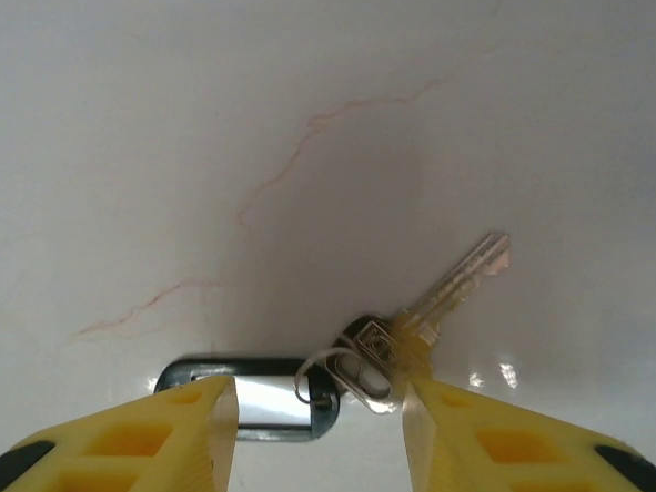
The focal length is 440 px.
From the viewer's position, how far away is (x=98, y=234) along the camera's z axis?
10.7 cm

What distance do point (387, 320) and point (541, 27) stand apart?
7.2cm

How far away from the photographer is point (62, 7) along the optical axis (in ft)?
0.317

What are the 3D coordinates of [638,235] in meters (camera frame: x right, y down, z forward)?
(0.069, -0.002, 0.098)

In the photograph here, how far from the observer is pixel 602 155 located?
96 mm

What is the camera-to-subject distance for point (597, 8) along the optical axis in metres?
0.090

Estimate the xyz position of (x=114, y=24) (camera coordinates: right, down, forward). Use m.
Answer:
(-0.049, -0.051, 0.097)

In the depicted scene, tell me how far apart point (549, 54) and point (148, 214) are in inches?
3.83

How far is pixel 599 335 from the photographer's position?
0.103m

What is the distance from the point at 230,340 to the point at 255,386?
0.52 inches

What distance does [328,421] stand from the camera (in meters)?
0.110

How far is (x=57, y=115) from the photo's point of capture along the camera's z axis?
102mm

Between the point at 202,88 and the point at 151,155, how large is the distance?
0.066ft

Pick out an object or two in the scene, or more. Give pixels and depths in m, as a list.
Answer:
- keys (345,369): 0.108 m

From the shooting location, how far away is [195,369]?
110mm
